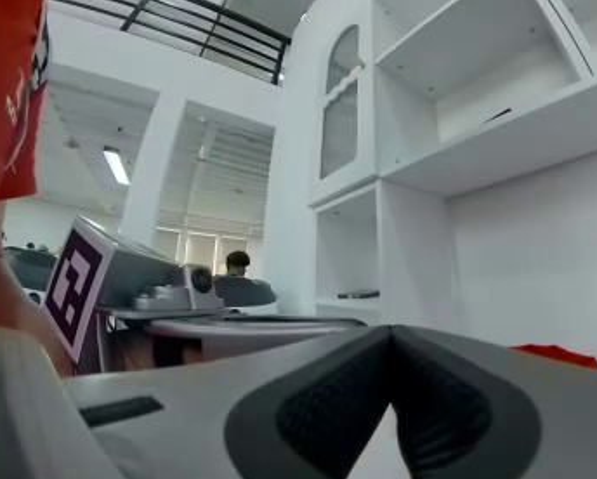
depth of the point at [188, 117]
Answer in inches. About 86.5 inches
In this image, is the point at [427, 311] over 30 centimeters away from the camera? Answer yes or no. Yes
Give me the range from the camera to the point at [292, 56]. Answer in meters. About 2.087 meters
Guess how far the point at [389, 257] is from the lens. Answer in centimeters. About 45.9 centimeters
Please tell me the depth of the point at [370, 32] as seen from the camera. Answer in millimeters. About 524 millimeters
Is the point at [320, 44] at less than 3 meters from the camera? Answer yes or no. Yes
